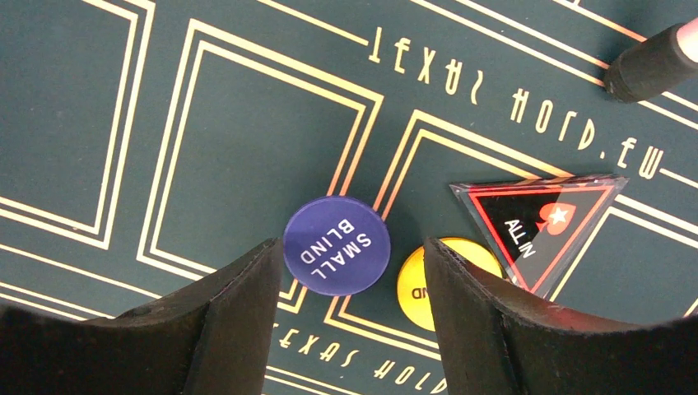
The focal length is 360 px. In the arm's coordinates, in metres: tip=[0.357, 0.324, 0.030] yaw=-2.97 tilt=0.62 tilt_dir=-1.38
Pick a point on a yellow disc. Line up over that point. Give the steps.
Yellow disc: at (413, 295)
Where the gripper would land: (351, 264)
Offset right in the picture ~ 0.028 m
Offset up in the picture ~ -0.019 m
Picture right, in the arm's axes = (cos(yaw), sin(yaw)) = (cos(-2.97), sin(-2.97)) = (-0.985, -0.171)
Picture up, in the arm's axes = (-sin(yaw), cos(yaw)) = (0.171, -0.985)
Move = offset right * picture right + offset up * picture up = 0.028 * (-0.985, -0.171) + (-0.019) * (0.171, -0.985) = (-0.031, 0.014) m
Goal = tip + move = (0.357, 0.324) + (-0.031, 0.014) = (0.326, 0.338) m
Length of the move = sqrt((-0.031)**2 + 0.014**2) = 0.034 m
Already lined up (within 0.02 m)? 0.034 >= 0.02, so no
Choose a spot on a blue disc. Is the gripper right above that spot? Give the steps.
Blue disc: at (335, 234)
Where the gripper would land: (351, 264)
Offset right in the picture ~ -0.006 m
Offset up in the picture ~ 0.013 m
Picture right, in the arm's axes = (cos(yaw), sin(yaw)) = (cos(-2.97), sin(-2.97)) = (-0.985, -0.171)
Picture up, in the arm's axes = (-sin(yaw), cos(yaw)) = (0.171, -0.985)
Move = offset right * picture right + offset up * picture up = -0.006 * (-0.985, -0.171) + 0.013 * (0.171, -0.985) = (0.008, -0.012) m
Goal = tip + move = (0.357, 0.324) + (0.008, -0.012) = (0.365, 0.312) m
Length of the move = sqrt(0.008**2 + (-0.012)**2) = 0.014 m
Lined up (within 0.02 m)? 0.014 < 0.02, so yes
